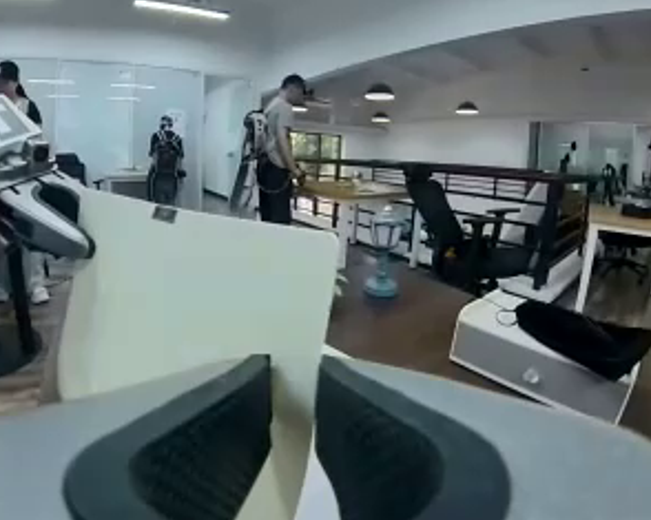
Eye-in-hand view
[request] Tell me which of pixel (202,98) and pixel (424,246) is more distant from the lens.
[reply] pixel (202,98)
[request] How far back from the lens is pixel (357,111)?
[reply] 18.3 feet
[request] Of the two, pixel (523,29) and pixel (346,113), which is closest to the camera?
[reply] pixel (523,29)
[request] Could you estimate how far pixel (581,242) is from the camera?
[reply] 9.9 feet
